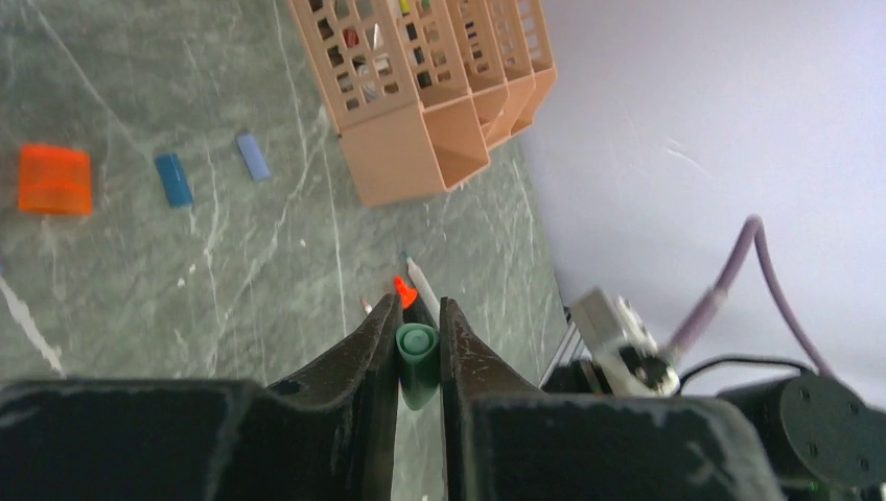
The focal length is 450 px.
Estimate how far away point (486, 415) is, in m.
0.034
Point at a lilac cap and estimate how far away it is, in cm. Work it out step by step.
Location: (251, 158)
Edges: (242, 133), (263, 179)
Span in pixels = √((263 − 242)² + (179 − 133)²) = 51 px
True span ≈ 3.3 cm
Depth = focal length × true span / span in pixels = 450 × 3.3 / 51 = 29.1 cm
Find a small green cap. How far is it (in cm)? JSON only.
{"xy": [418, 365], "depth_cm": 11.5}
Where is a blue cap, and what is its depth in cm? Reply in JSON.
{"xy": [173, 177], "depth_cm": 26.1}
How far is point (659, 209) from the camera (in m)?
0.670
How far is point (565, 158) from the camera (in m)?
0.709
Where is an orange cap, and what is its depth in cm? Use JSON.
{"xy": [54, 180], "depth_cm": 21.1}
